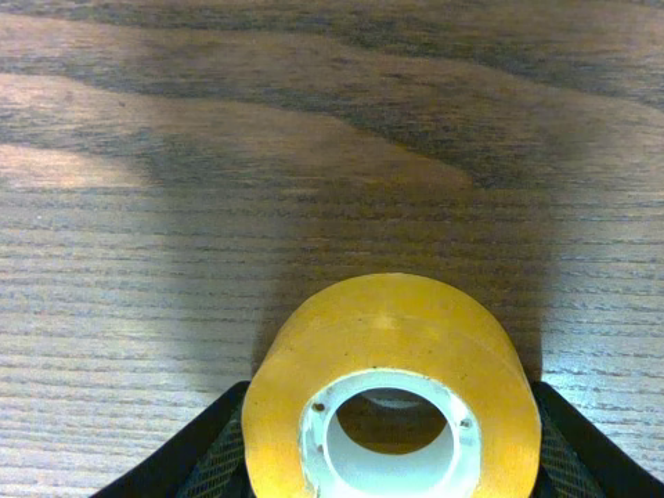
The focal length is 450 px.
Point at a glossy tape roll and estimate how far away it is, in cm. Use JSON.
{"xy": [389, 334], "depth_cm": 7.4}
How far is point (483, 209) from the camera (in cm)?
8.3
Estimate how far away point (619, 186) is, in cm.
8.1
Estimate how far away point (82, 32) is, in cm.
7.6
